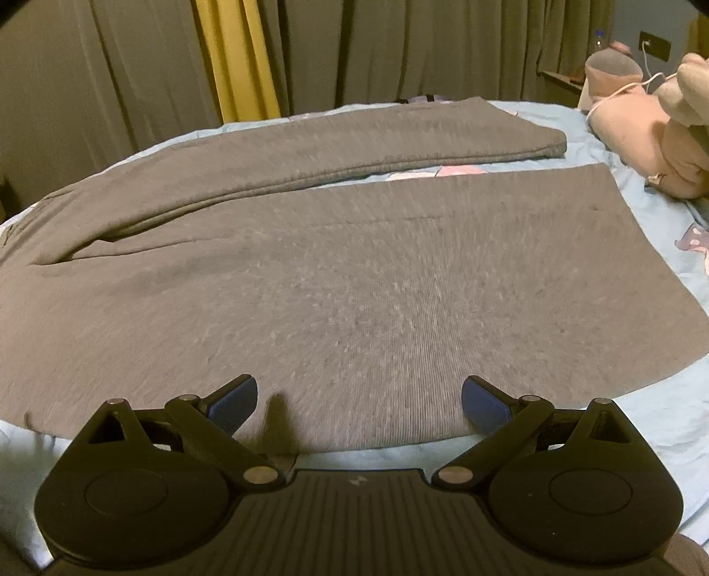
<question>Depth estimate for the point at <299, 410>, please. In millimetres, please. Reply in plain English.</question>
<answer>Roughly 179mm.</answer>
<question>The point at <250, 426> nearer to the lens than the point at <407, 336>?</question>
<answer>Yes</answer>
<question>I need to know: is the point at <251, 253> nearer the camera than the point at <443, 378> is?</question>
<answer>No</answer>
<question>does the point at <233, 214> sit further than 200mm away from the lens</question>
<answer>Yes</answer>
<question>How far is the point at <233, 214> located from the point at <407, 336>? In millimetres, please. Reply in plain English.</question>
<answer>~214mm</answer>
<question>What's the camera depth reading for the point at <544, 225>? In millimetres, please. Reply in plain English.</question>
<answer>Roughly 270mm from the viewpoint.</answer>
